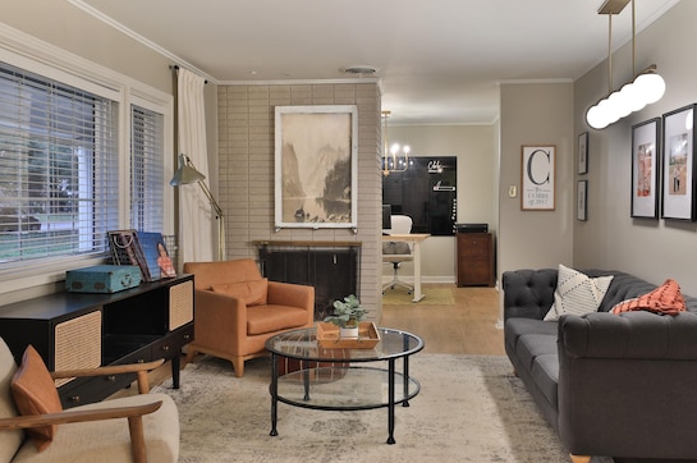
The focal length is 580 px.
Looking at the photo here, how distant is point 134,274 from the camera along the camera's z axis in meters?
3.60

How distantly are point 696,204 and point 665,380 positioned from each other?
1166 millimetres

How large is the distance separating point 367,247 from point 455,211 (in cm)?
365

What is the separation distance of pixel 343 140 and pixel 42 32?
3107 millimetres

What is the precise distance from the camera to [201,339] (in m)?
4.61

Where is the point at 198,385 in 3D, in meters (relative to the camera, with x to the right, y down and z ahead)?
(-1.07, 1.10, 4.19)

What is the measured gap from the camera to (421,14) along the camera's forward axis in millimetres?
3751

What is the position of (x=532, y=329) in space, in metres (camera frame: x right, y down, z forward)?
(1.24, 0.66, 3.88)

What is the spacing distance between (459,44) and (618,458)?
10.0ft

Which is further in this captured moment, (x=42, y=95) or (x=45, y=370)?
(x=42, y=95)

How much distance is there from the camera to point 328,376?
371cm

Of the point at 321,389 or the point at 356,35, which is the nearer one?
the point at 321,389

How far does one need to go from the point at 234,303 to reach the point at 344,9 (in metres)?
2.21

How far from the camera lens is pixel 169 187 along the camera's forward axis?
16.5ft

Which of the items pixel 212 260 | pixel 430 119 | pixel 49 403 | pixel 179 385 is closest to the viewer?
pixel 49 403

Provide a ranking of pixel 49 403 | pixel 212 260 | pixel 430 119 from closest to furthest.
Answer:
pixel 49 403 < pixel 212 260 < pixel 430 119

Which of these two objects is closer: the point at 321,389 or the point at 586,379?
the point at 586,379

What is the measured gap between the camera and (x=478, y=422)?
3.44 metres

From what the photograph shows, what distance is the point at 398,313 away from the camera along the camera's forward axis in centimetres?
689

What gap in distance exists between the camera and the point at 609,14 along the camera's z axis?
12.0 feet

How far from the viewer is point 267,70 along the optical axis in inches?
215

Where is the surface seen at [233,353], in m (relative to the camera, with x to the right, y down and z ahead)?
(-0.86, 0.91, 4.37)

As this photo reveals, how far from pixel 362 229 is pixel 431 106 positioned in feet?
7.77
